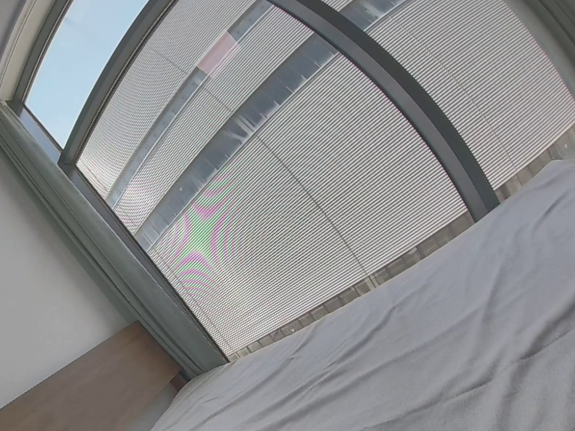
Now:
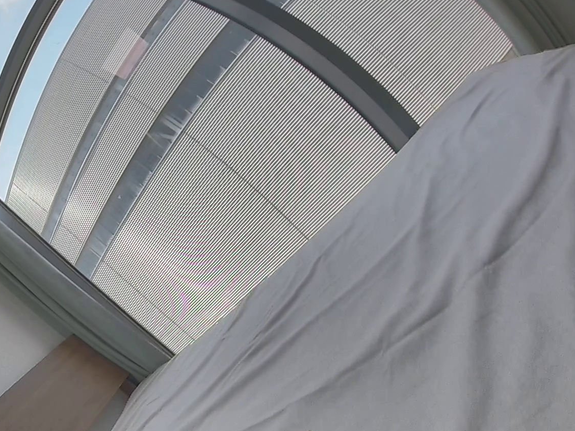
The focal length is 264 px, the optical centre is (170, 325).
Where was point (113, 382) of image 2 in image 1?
[166, 374]
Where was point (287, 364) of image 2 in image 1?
[362, 396]
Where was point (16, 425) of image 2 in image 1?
[74, 396]
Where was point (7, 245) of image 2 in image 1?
[90, 225]
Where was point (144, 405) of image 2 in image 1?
[199, 401]
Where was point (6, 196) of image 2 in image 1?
[93, 178]
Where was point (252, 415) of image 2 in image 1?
out of view
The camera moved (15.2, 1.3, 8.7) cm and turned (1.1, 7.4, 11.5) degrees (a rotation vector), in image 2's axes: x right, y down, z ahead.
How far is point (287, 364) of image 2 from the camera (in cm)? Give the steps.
Match in image 1: (362, 396)
Lens distortion: too large to triangulate
Depth by eye ~ 39.3 cm
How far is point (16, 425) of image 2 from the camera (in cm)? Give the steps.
Match in image 1: (74, 396)
Lens distortion: too large to triangulate
Depth by eye ~ 98.0 cm
